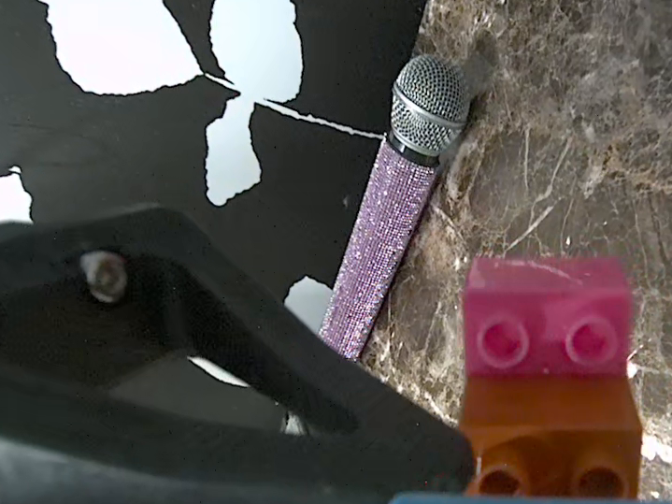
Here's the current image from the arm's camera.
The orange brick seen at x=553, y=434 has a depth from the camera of ten centimetres.
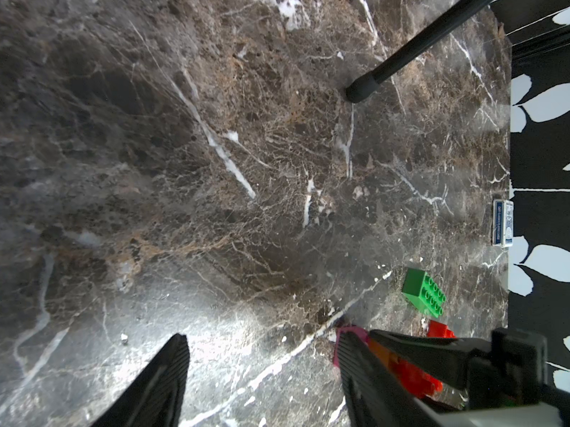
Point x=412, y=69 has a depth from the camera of thirty-two centimetres.
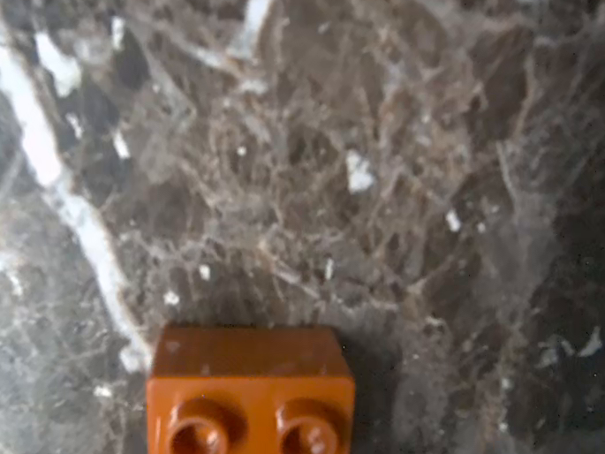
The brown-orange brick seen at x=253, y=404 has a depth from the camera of nine centimetres.
